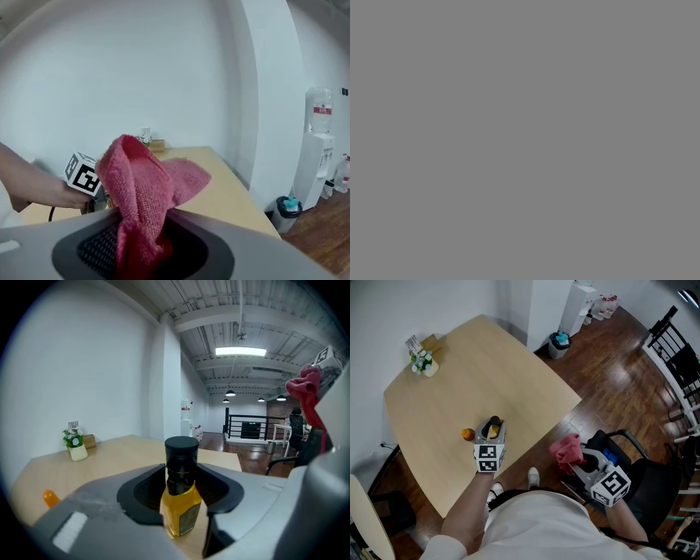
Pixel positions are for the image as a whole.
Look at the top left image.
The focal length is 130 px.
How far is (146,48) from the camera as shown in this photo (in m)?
1.015

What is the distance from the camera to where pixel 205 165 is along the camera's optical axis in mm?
825

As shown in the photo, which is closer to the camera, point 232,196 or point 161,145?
point 232,196

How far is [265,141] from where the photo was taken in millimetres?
998

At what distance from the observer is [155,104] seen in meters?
1.137

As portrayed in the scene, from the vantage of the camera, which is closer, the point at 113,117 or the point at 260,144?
the point at 260,144

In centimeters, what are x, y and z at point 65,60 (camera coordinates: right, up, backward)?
(-108.8, 86.1, -95.5)

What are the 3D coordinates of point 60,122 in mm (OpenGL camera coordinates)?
(-1246, 207, -1108)

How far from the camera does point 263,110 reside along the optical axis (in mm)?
944

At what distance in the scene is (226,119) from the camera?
1.200 meters

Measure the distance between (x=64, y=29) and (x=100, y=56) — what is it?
0.633m

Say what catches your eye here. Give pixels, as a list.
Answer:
- cloth (141, 184)

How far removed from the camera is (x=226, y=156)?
4.206 feet

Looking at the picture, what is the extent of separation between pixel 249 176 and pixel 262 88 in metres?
0.713

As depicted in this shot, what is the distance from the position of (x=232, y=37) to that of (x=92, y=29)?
132.3cm

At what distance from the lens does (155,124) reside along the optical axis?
3.857 feet

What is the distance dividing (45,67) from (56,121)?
2.208 ft
